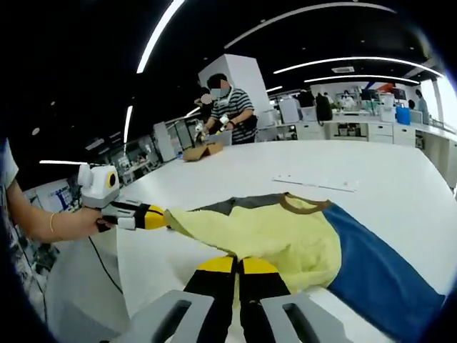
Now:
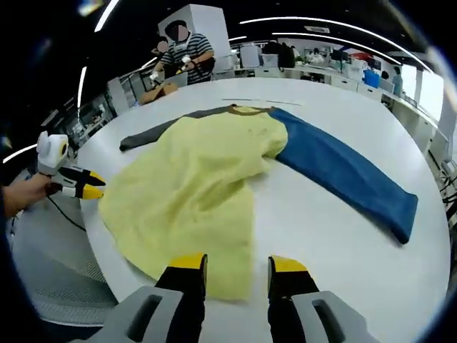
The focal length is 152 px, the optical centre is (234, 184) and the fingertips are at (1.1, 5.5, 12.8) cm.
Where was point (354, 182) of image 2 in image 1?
[395, 305]
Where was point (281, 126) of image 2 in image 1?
[336, 238]
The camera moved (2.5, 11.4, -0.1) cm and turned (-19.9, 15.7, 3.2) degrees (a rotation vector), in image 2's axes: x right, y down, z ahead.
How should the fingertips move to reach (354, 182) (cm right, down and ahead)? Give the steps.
Match in image 1: (395, 305)
Lens distortion: too large to triangulate
Depth by eye ≈ 15.3 cm
Right of the camera ≈ 15.7 cm
Down from the camera ≈ -0.3 cm
From the fingertips = (right, down, depth) - fingertips = (15.7, -0.3, 15.3) - (1.1, 5.5, 12.8) = (14.6, -5.8, 2.5) cm
Between the fingers? no
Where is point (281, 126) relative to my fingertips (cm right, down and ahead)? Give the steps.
Match in image 1: (336, 238)
Lens distortion: too large to triangulate
Depth by eye ≈ 24.7 cm
Right of the camera ≈ 8.4 cm
Down from the camera ≈ -10.4 cm
From the fingertips = (right, down, depth) - fingertips = (8.4, -10.4, 24.7) - (1.1, 5.5, 12.8) = (7.3, -15.9, 11.9) cm
Between the fingers? no
